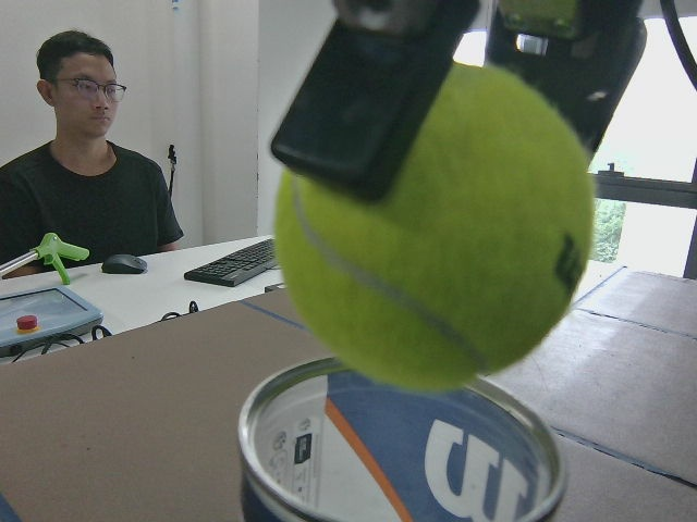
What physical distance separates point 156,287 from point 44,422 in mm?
727

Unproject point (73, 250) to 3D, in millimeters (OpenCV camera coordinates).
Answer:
(-643, -31, 1181)

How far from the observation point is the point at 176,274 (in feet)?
4.18

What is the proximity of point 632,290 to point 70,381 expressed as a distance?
97.4 cm

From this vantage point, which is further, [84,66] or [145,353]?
[84,66]

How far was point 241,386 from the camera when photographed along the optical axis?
55.2 centimetres

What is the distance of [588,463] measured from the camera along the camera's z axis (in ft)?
1.48

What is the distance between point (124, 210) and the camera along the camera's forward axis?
141.8 centimetres

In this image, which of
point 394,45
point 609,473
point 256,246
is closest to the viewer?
point 394,45

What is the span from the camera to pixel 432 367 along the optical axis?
0.16 m

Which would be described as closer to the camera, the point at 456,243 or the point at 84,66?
the point at 456,243

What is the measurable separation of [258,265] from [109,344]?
2.303 feet

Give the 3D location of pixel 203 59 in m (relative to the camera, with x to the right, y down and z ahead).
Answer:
(-0.715, -1.005, 2.483)

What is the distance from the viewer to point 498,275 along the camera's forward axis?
139 millimetres

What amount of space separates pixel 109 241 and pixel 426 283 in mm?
1424

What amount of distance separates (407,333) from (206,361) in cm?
50.1

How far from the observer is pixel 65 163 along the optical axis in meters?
1.34

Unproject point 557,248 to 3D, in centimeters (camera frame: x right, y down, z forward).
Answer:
(5.9, -0.4, 14.3)

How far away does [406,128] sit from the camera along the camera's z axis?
13.1 cm

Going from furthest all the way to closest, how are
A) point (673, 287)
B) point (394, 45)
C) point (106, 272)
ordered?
1. point (106, 272)
2. point (673, 287)
3. point (394, 45)

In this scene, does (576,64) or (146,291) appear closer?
(576,64)

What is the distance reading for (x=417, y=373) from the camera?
0.16m

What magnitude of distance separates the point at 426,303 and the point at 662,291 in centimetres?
104.8
